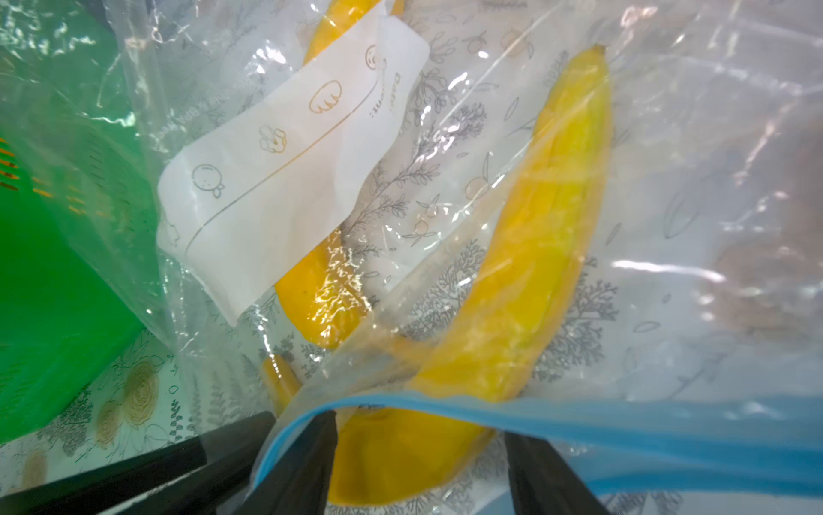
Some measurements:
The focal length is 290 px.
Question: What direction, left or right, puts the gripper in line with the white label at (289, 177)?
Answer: Pretty sure it's left.

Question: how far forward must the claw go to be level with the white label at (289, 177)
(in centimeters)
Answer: 6 centimeters forward.

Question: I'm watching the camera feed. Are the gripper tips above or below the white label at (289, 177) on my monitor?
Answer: The gripper tips appear below the white label at (289, 177) in the picture.

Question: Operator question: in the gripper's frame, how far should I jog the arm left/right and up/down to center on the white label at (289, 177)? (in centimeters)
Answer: It's 5 centimeters left and 6 centimeters up in the gripper's frame.

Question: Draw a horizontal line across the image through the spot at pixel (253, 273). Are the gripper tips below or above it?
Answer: In the image, the gripper tips are below the spot at pixel (253, 273).

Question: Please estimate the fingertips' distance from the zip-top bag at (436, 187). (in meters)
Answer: Looks like 0.09 meters.

